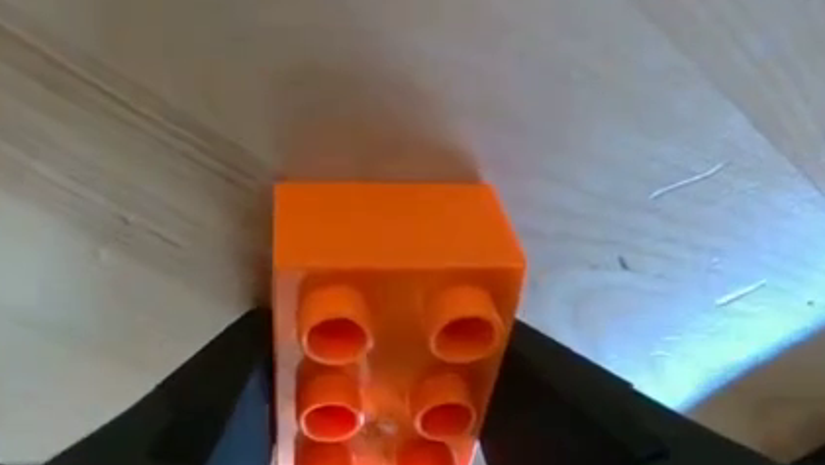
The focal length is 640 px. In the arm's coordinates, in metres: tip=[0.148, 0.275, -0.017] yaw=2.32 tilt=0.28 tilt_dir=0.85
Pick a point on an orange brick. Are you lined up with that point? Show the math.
Orange brick: pixel (392, 360)
Spot straight below the gripper: (382, 332)
Offset right in the image ≈ -0.001 m
Offset up in the image ≈ 0.015 m (as if seen from straight overhead; perspective puts the point's pixel below the landing spot)
Image right, in the arm's axes = (cos(yaw), sin(yaw)) = (cos(2.32), sin(2.32)) = (-0.681, 0.732)
Image up, in the arm's axes = (-sin(yaw), cos(yaw)) = (-0.732, -0.681)
Move = offset right × image right + offset up × image up = -0.001 × (-0.681, 0.732) + 0.015 × (-0.732, -0.681) = (-0.010, -0.011) m
Target = tip + move = (0.148, 0.275) + (-0.010, -0.011) = (0.138, 0.264) m
Length of the move = √((-0.010)² + (-0.011)²) = 0.015 m
Lined up (within 0.02 m)? 0.015 < 0.02, so yes
